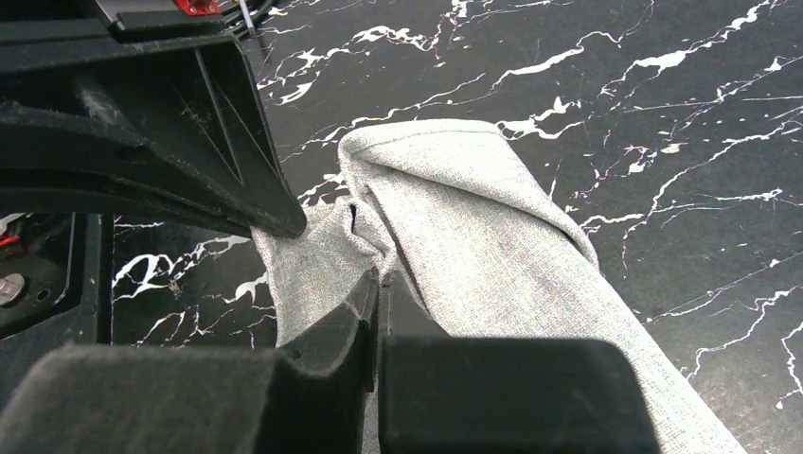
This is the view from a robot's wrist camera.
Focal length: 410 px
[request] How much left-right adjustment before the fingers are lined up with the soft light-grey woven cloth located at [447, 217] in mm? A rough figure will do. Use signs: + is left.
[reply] -30
